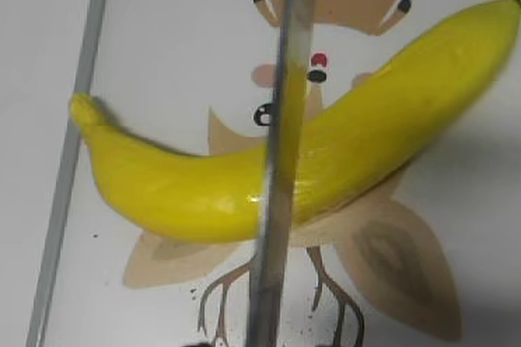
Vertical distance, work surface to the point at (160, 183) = 32 mm
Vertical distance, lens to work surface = 281 mm
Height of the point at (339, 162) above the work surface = 33 mm
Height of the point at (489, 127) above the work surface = 0 mm
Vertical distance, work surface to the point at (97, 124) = 24 mm
